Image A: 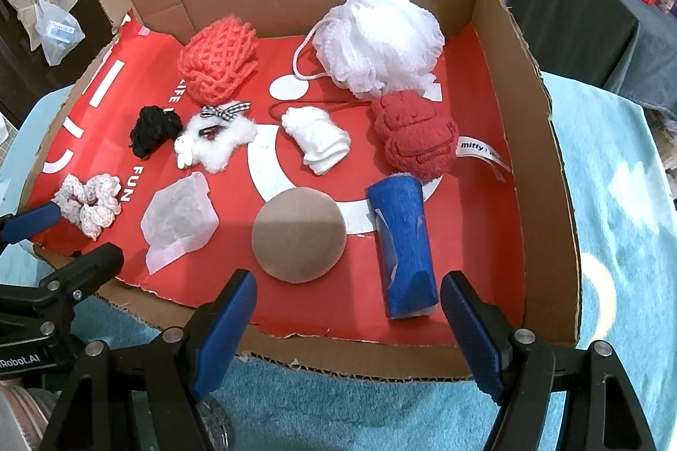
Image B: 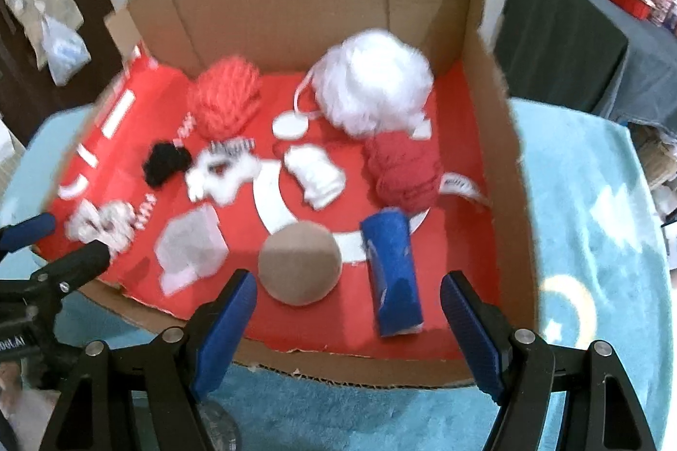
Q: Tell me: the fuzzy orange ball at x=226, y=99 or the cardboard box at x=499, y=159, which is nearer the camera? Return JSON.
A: {"value": "cardboard box"}
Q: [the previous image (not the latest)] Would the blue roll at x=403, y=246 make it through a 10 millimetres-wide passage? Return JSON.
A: {"value": false}
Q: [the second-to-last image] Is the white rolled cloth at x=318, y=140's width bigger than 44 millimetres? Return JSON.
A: {"value": false}
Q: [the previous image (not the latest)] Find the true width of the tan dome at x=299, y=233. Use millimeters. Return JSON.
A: {"value_mm": 54}
